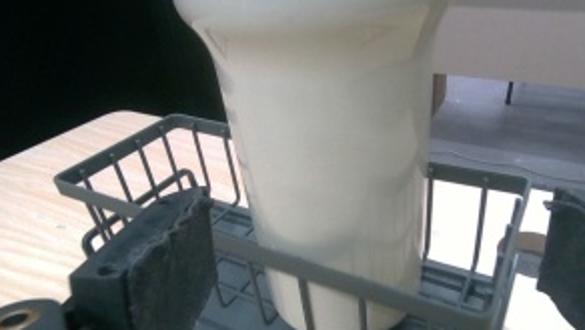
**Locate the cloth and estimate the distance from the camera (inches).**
I don't see the cloth anywhere in the frame.

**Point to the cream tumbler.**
(325, 141)

